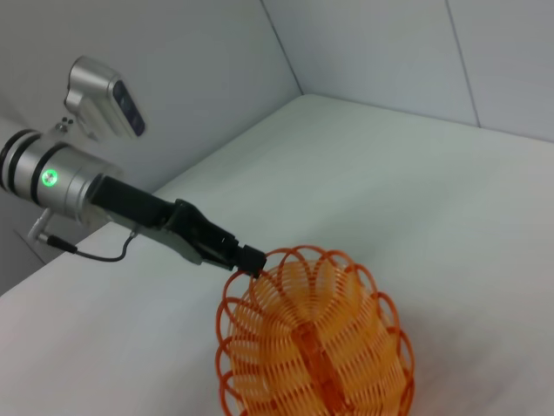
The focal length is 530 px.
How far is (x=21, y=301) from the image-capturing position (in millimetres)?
732

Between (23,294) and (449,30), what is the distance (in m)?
0.640

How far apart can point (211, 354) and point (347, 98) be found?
0.457m

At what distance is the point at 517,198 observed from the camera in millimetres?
459

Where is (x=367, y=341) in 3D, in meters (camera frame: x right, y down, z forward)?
(0.066, 0.098, 0.386)

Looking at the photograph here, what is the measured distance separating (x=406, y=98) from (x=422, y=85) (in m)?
0.043

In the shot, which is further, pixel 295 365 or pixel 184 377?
pixel 184 377

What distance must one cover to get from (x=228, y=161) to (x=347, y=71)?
0.221 meters

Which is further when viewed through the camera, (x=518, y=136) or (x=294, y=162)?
(x=294, y=162)

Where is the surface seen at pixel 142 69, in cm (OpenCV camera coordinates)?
(-19.7, -20.3, 78.1)

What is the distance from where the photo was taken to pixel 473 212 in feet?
1.541

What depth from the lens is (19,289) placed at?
30.11 inches

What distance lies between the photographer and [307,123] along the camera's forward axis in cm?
79.2

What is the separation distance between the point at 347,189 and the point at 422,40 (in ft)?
0.578

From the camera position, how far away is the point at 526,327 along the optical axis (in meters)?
0.356

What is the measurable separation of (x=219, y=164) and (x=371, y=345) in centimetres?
49.0

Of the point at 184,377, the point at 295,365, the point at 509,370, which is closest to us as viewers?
the point at 509,370

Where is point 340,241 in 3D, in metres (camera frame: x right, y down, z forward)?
(0.063, 0.033, 0.521)

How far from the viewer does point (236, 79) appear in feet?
2.791

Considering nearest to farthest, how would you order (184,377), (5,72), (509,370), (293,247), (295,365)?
(509,370) < (295,365) < (184,377) < (293,247) < (5,72)

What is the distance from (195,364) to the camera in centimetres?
47.2

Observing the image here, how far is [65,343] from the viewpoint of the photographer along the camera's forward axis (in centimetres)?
59.6

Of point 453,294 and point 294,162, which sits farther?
point 294,162
